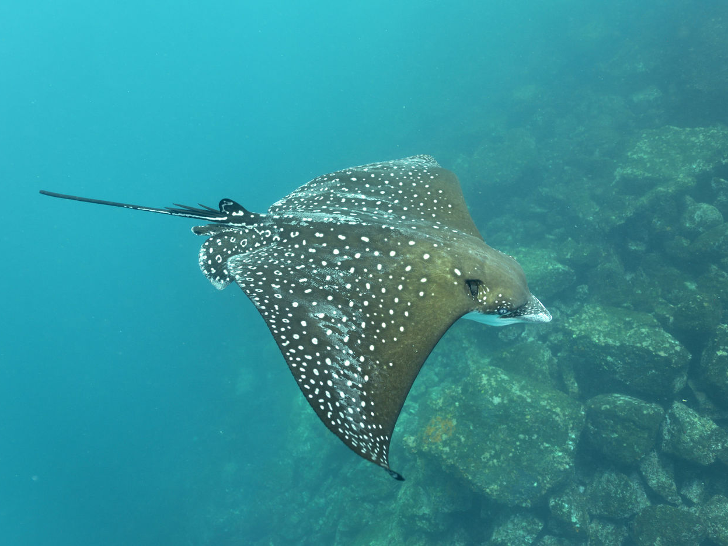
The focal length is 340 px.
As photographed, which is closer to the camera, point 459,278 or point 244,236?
point 459,278

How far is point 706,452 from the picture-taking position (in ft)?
22.6

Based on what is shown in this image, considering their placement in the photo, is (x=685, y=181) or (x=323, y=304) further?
(x=685, y=181)

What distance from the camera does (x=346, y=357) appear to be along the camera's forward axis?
9.88 feet

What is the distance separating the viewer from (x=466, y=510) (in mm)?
8855

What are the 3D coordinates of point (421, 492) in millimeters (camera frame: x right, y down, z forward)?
(1575, 6071, 9366)

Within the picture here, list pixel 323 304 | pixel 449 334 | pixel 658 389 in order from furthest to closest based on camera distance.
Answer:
pixel 449 334
pixel 658 389
pixel 323 304

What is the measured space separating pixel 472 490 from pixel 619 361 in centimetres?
484

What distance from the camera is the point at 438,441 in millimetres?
8646

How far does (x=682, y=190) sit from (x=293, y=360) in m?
13.8

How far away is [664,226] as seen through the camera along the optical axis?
34.4 feet

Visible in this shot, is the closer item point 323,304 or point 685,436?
point 323,304

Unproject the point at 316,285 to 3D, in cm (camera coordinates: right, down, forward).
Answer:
(-51, 14, 364)

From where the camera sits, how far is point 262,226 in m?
4.74

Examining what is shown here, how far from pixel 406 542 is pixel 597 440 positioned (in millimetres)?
5668

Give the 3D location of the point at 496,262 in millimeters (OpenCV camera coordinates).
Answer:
(1587, -128, 4041)

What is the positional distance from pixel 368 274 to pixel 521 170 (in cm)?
1676

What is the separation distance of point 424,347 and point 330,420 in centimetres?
101

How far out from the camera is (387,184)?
17.8 ft

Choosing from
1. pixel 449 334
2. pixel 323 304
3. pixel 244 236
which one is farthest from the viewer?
pixel 449 334

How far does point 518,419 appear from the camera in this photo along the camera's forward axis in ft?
26.7

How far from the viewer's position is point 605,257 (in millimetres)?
11606

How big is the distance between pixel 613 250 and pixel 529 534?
30.6 feet
